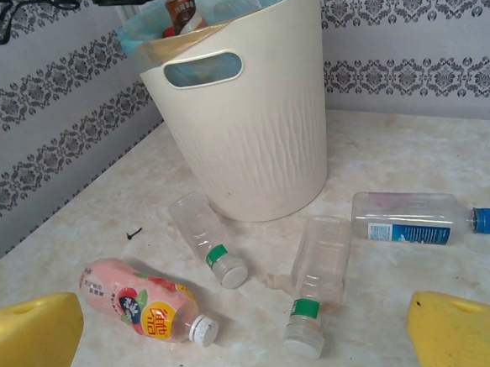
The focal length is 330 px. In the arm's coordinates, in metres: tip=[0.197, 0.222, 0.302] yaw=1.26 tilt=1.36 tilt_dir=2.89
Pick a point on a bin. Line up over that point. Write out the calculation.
Bin: pixel (250, 122)
Where the gripper would land: below the picture
Gap right in the picture ≈ -0.014 m
Gap up in the picture ≈ 0.293 m
Picture right, in the arm's axes = (cos(yaw), sin(yaw)) = (cos(1.26), sin(1.26)) = (0.306, 0.952)
Picture up, in the arm's axes = (-sin(yaw), cos(yaw)) = (-0.952, 0.306)
Move = gap right × picture right + gap up × picture up = -0.014 × (0.306, 0.952) + 0.293 × (-0.952, 0.306) = (-0.283, 0.076) m
Goal = tip + move = (0.197, 0.222) + (-0.283, 0.076) = (-0.086, 0.298) m
Distance to move = √((-0.283)² + 0.076²) = 0.293 m
Lined up to begin with (within 0.02 m)? 0.293 ≥ 0.02, so no
